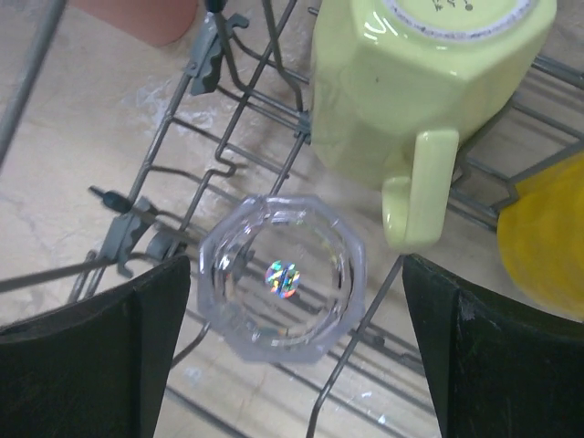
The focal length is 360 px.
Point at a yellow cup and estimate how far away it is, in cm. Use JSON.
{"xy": [547, 237], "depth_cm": 15.5}
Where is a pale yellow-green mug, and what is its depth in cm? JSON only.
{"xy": [419, 81], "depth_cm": 10.6}
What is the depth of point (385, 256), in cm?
25.4
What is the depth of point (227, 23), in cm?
18.4
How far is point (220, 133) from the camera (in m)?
0.270
